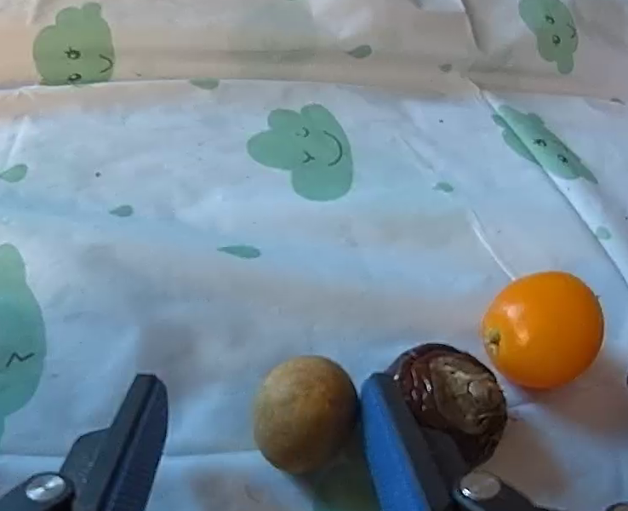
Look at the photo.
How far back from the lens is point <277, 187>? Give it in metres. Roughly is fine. 0.20
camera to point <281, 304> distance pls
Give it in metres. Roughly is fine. 0.16
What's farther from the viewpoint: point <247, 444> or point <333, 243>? point <333, 243>
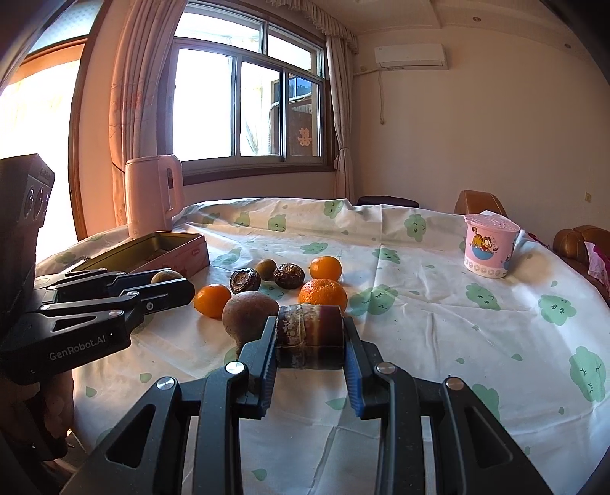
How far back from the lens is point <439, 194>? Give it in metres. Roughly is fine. 2.07
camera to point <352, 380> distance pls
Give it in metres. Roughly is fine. 0.08
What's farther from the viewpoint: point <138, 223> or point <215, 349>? point <138, 223>
